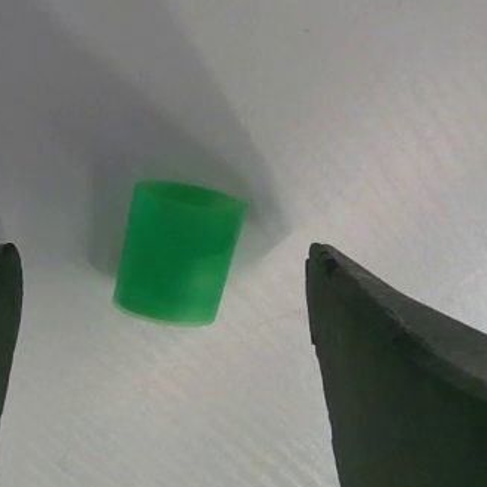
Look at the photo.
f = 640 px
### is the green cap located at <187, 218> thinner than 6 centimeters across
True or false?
True

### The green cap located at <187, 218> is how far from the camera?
5.7 inches

